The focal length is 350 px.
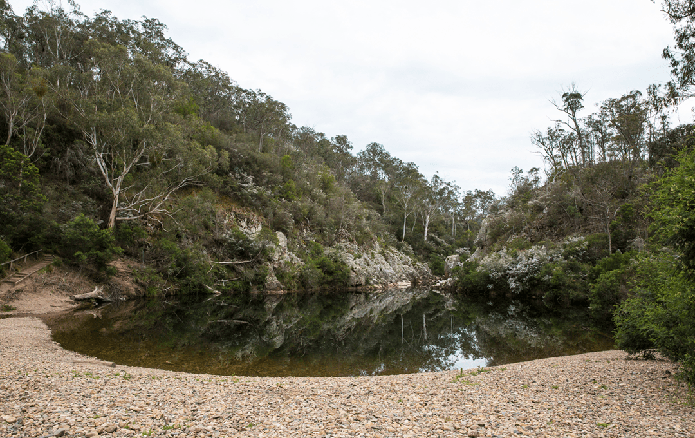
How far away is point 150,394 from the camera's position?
6.06m

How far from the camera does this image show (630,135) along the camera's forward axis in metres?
34.6

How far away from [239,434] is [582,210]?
3923cm

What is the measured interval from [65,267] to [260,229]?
15.3 metres

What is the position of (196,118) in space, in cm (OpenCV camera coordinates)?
(-1464, -977, 3438)

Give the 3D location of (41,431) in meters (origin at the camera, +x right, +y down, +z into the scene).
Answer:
(-3.75, 2.61, 4.34)

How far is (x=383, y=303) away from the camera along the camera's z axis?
2923 cm

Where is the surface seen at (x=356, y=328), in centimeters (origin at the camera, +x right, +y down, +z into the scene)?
(43, 546, 1762)

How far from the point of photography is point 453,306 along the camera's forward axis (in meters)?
27.1

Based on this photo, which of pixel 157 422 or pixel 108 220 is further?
pixel 108 220

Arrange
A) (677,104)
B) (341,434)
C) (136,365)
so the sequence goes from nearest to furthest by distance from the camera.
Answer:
(341,434), (136,365), (677,104)

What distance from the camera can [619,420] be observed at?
516 centimetres

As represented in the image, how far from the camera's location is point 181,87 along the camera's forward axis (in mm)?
26781

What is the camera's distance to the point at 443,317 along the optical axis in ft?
72.5

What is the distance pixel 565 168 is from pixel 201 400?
41.7 metres

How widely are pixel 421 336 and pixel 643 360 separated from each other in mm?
8634

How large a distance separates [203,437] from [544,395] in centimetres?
575

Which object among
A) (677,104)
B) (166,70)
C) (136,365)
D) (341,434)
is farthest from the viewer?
(166,70)

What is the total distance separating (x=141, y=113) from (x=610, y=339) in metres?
29.8

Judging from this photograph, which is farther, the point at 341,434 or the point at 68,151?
the point at 68,151

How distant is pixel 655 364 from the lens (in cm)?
830

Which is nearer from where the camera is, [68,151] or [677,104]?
[677,104]

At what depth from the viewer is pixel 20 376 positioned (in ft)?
20.9
